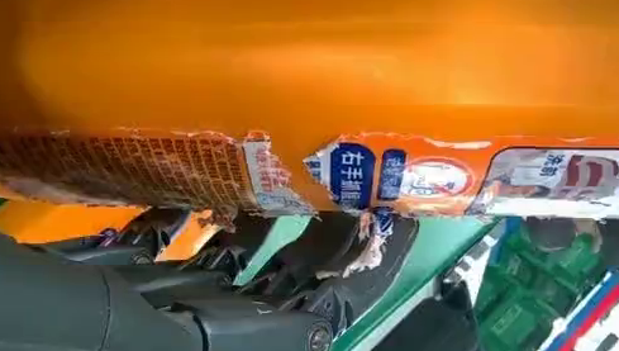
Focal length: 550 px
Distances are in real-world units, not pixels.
The Euclidean distance from the point at (x=567, y=96) to the point at (x=598, y=38) measures 1 centimeter.
The z-distance from the camera to the point at (x=567, y=96) is 11 centimeters.
The point at (x=124, y=42) has a depth from the camera of 11 centimeters.
From where the picture was taken, the point at (x=609, y=32) is about 10 centimeters away.
